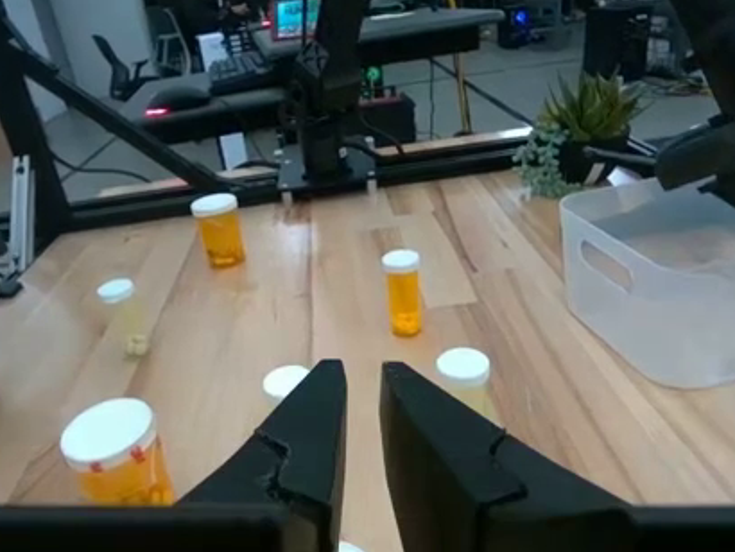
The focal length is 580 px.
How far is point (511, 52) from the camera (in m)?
4.150
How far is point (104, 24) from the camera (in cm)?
433.3
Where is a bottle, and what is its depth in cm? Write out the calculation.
Position in the image: (128, 330)
Endpoints: (114, 279), (135, 355)
Size in pixels = sqrt((135 - 114)**2 + (355 - 279)**2) = 79 px
Physical size ~ 6.4 cm
Distance from the camera = focal length * physical size / size in pixels = 580 * 6.4 / 79 = 47.0 cm
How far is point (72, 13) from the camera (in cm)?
428.9
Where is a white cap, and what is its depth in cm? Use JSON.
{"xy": [108, 431], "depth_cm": 27.9}
